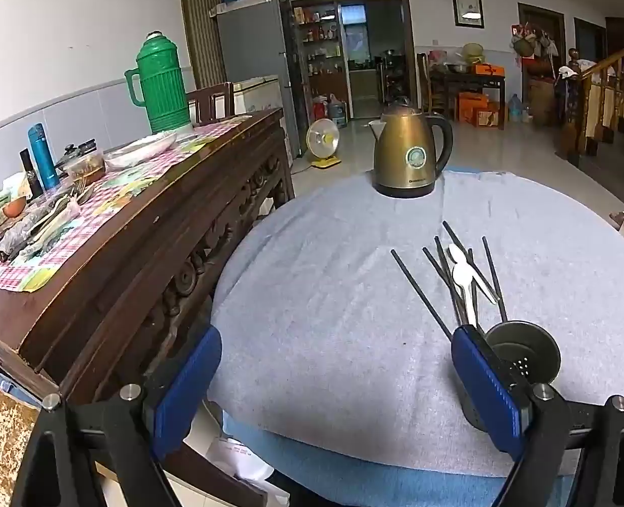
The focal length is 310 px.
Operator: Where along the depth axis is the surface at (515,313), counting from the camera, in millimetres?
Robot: ~367 mm.
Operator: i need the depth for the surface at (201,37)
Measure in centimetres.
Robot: ~209.9 cm.
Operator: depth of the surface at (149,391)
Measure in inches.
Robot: ~2.9 in.
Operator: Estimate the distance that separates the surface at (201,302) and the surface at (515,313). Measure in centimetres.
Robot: ~49.8 cm.
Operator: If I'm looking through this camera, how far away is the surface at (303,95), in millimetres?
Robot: ~3130 mm.
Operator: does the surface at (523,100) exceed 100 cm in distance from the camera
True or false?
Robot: True.
